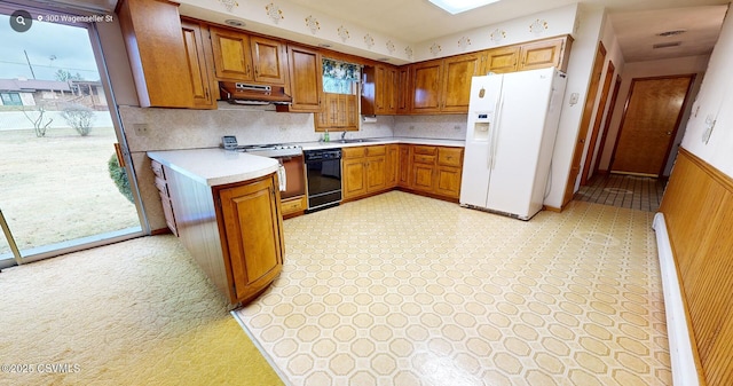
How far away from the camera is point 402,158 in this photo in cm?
458

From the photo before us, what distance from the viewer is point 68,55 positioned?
238 cm

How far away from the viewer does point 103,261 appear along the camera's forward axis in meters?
2.41

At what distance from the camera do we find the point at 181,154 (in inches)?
103

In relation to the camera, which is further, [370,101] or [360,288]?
[370,101]

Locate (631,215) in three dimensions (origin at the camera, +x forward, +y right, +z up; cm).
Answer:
(350, 357, -31)

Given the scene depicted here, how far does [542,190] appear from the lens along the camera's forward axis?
3.59 meters

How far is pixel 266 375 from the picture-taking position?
133 centimetres

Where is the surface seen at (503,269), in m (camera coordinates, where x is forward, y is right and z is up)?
(2.24, 1.18, -0.66)

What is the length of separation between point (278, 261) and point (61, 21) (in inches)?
112

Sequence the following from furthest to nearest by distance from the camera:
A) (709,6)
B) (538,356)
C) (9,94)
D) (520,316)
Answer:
(709,6) → (9,94) → (520,316) → (538,356)

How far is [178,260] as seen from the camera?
95.9 inches

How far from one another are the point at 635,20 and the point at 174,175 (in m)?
5.48

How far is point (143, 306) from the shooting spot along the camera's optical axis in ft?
6.03

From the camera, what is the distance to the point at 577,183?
452cm

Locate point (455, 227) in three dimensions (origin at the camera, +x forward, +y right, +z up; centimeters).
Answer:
(315, 108, -42)

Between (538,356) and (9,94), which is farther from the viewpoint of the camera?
(9,94)

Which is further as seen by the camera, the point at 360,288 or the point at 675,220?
the point at 675,220

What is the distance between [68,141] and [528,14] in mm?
5153

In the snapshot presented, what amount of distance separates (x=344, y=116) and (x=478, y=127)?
2.10 meters

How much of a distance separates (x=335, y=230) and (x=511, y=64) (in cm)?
316

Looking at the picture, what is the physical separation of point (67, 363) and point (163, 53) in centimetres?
237

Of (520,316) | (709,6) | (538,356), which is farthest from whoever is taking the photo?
(709,6)
